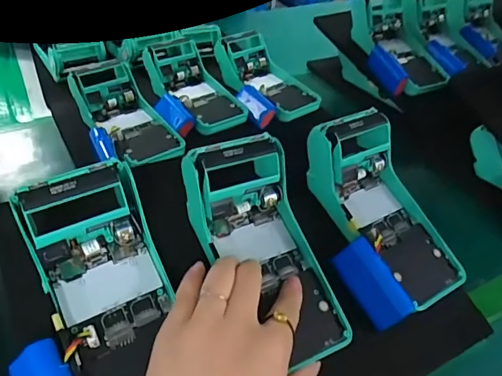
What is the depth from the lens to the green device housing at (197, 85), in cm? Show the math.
Opposite edges: (154, 43), (222, 130)
Physical span parallel to the image plane: about 15.6 cm
Span in the image = sqrt((222 - 154)^2 + (130 - 43)^2) = 110 px
Focal length: about 430 px
Depth = focal length * physical span / span in the image = 430 * 15.6 / 110 = 61.0 cm
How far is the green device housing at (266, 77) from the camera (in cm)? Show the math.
Opposite edges: (222, 36), (300, 117)
Physical span parallel to the image plane: about 16.4 cm
Span in the image = sqrt((300 - 222)^2 + (117 - 36)^2) = 112 px
Depth = focal length * physical span / span in the image = 430 * 16.4 / 112 = 63.0 cm
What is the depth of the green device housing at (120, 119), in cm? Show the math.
Opposite edges: (84, 66), (158, 161)
Physical span parallel to the image plane: about 15.1 cm
Span in the image = sqrt((158 - 84)^2 + (161 - 66)^2) = 120 px
Depth = focal length * physical span / span in the image = 430 * 15.1 / 120 = 54.1 cm
